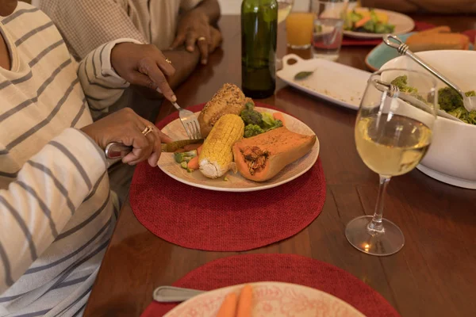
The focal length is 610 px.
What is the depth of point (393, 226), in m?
0.952
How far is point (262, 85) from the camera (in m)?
1.369
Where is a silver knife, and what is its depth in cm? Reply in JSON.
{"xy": [126, 150], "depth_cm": 99.7}
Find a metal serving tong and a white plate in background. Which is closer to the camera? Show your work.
Metal serving tong: pixel (408, 98), depth ≈ 84.4 cm
White plate in background: pixel (326, 80), depth ≈ 142.7 cm
Compare the depths: 84.4 < 142.7
Answer: metal serving tong
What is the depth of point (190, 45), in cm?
154.4
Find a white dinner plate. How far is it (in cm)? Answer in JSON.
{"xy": [232, 177], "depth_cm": 104.7}
